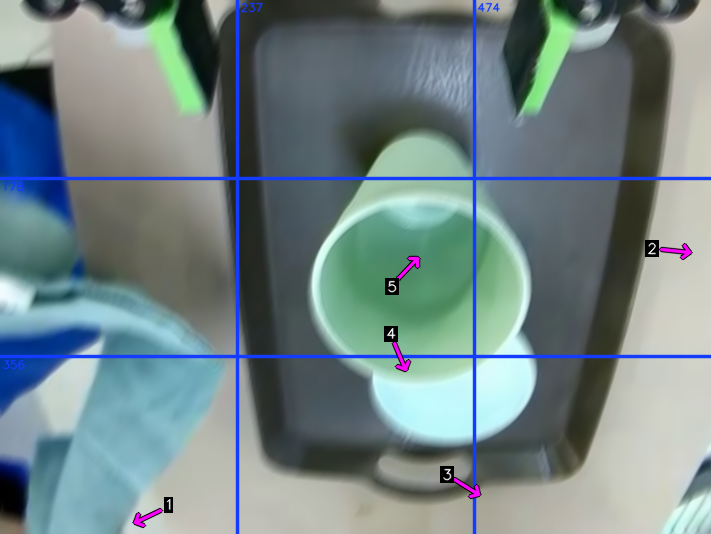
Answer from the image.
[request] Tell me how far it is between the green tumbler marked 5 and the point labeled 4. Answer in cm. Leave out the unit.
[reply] 10.4
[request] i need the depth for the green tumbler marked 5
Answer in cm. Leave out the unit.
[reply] 32.1
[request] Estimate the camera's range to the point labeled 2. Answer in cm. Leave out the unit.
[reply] 36.1
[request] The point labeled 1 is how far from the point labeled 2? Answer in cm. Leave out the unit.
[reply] 242.0
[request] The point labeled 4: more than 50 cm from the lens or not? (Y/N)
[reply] N
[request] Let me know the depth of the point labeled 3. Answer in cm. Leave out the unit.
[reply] 49.3
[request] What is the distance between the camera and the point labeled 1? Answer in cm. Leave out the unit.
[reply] 208.1
